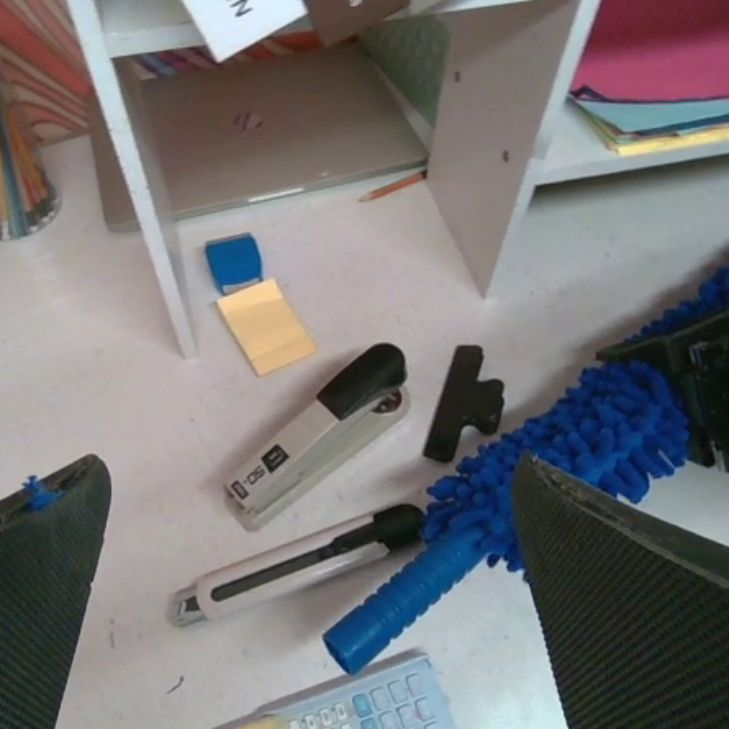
**Question:** At what distance from the camera does the yellow sticky note seen at (267, 328) appear?
A: 75 cm
B: 50 cm
**Answer:** B

**Question:** Give the depth of the ribbed blue handle seen at (361, 634) relative to the camera.
A: 17 cm
B: 32 cm
**Answer:** B

**Question:** Give your best guess for how wide the ribbed blue handle seen at (361, 634) is.
A: 2 cm
B: 7 cm
C: 4 cm
**Answer:** A

**Question:** How wide is the yellow sticky note seen at (267, 328), for grasping purposes?
A: 5 cm
B: 3 cm
**Answer:** A

**Question:** Check the length of the ribbed blue handle seen at (361, 634).
A: 7 cm
B: 10 cm
**Answer:** B

